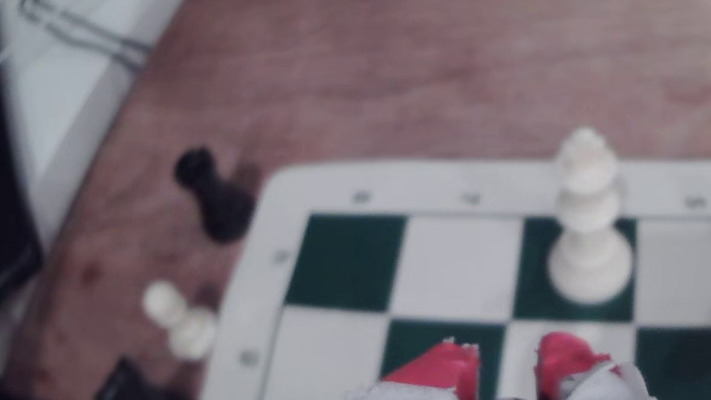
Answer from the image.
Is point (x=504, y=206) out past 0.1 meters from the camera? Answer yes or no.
yes
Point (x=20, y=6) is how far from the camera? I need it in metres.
0.458
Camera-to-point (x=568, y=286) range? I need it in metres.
0.214
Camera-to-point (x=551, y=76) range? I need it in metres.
0.273
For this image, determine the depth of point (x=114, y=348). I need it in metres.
0.257
